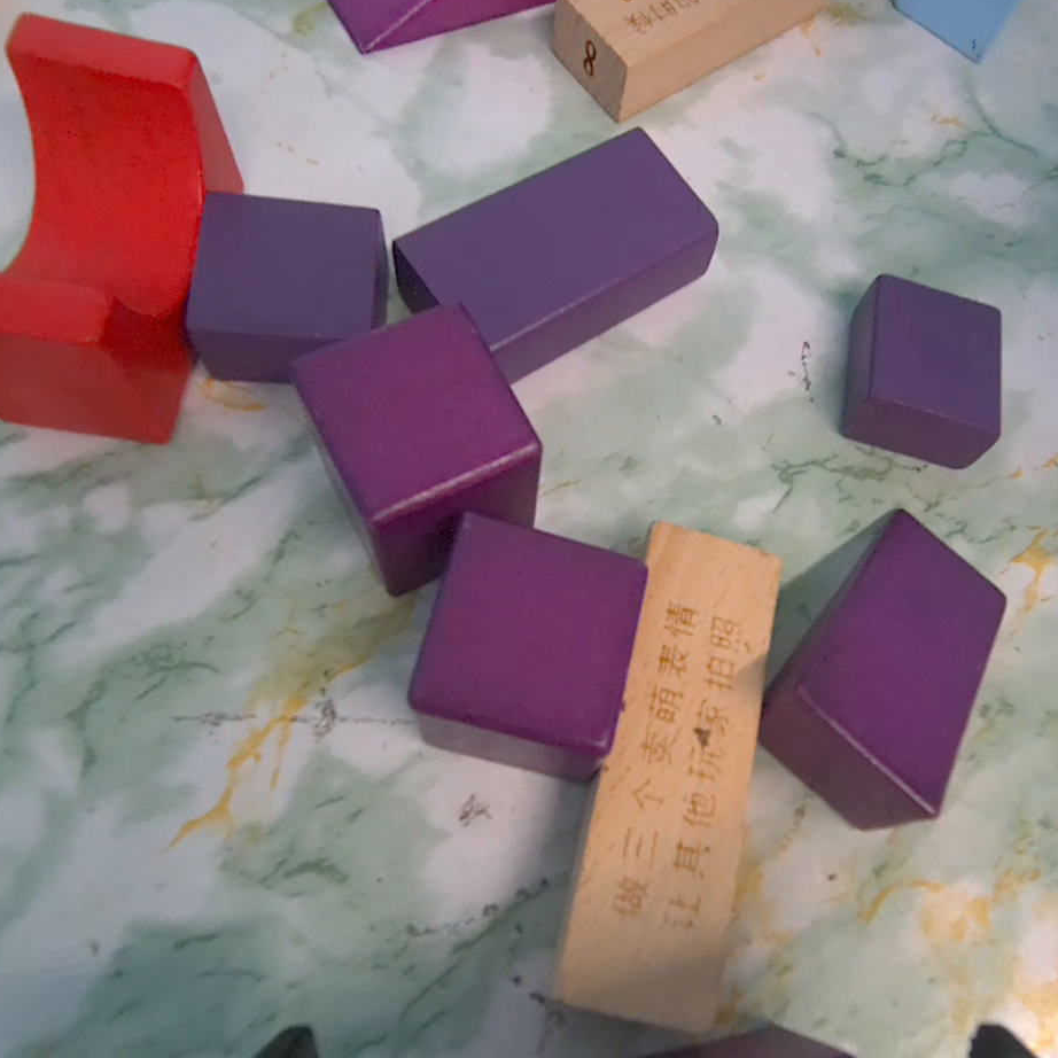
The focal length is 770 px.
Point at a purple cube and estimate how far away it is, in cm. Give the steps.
Position in the image: (870, 698)
Edges: (815, 622), (964, 729)
Apparent size = √((964 - 815)² + (729 - 622)²) = 183 px
True size ≈ 3.0 cm
Distance = focal length × true size / apparent size = 770 × 3.0 / 183 = 12.6 cm
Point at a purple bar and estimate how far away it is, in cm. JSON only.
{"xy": [572, 249], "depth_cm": 15.3}
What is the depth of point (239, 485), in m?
0.140
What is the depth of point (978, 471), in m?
0.174
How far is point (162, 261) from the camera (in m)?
0.136
